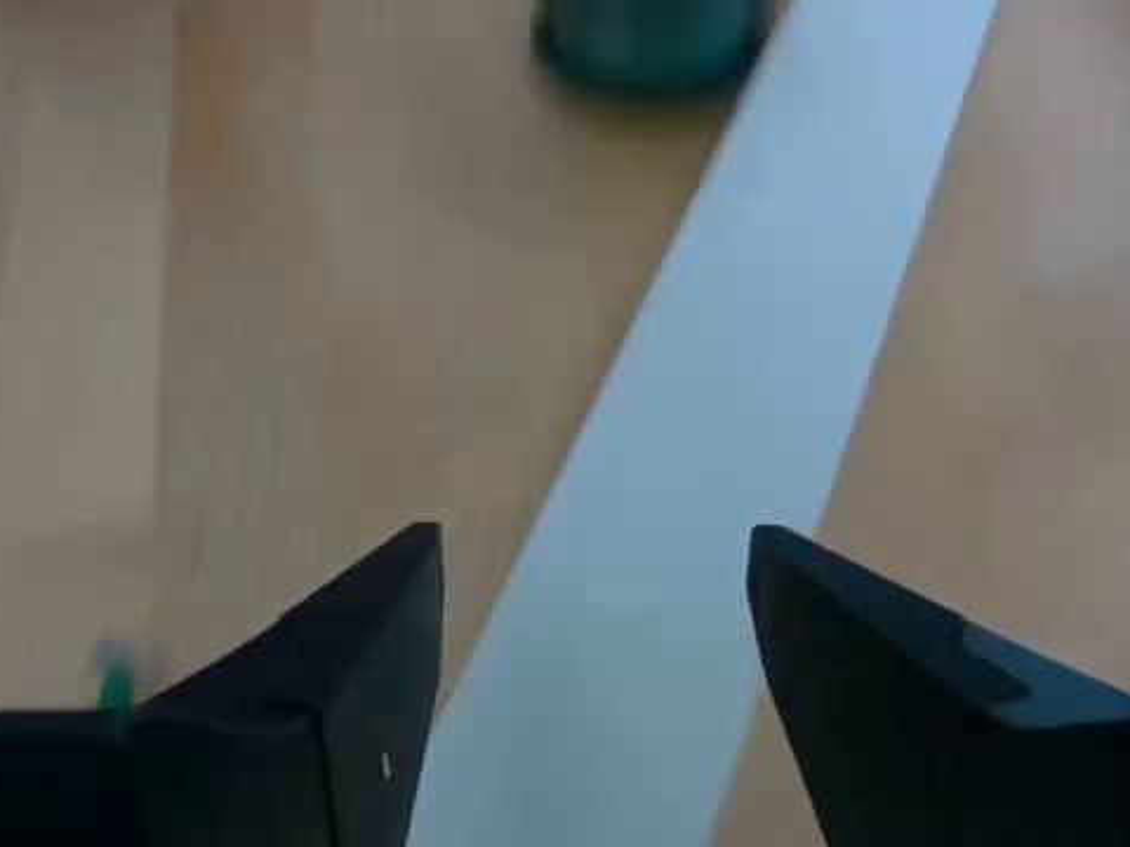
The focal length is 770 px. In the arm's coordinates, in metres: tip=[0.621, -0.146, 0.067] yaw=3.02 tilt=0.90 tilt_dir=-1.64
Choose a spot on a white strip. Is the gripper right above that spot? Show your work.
White strip: pixel (596, 718)
Where the gripper would land: (589, 657)
Offset right in the picture ≈ 0.000 m
Offset up in the picture ≈ -0.012 m
Picture right, in the arm's axes = (cos(yaw), sin(yaw)) = (cos(3.02), sin(3.02)) = (-0.993, 0.121)
Picture up, in the arm's axes = (-sin(yaw), cos(yaw)) = (-0.121, -0.993)
Move = offset right × picture right + offset up × picture up = 0.000 × (-0.993, 0.121) + (-0.012) × (-0.121, -0.993) = (0.001, 0.012) m
Target = tip + move = (0.621, -0.146) + (0.001, 0.012) = (0.622, -0.134) m
Length of the move = √(0.001² + 0.012²) = 0.012 m
Lined up (within 0.02 m)? 0.012 < 0.02, so yes
